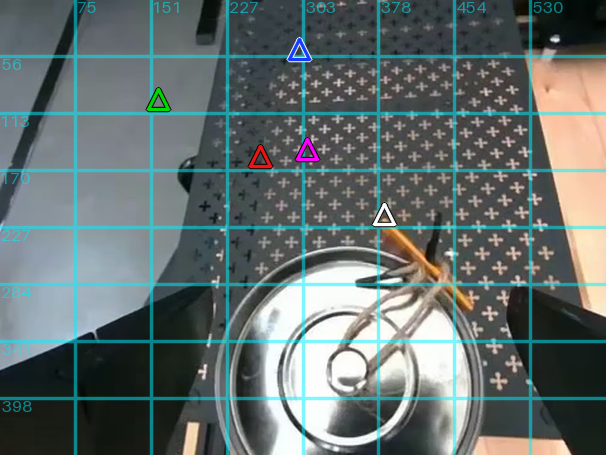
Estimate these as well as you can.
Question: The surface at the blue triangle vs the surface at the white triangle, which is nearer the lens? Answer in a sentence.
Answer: The surface at the white triangle is nearer.

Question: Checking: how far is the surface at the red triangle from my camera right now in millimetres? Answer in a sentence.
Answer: The depth is 411 mm.

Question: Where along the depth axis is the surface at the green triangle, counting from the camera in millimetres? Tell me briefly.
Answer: Looks like 1670 mm.

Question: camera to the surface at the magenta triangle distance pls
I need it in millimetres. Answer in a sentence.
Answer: That's 406 mm.

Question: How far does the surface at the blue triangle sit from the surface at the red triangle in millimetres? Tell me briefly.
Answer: Looks like 151 mm.

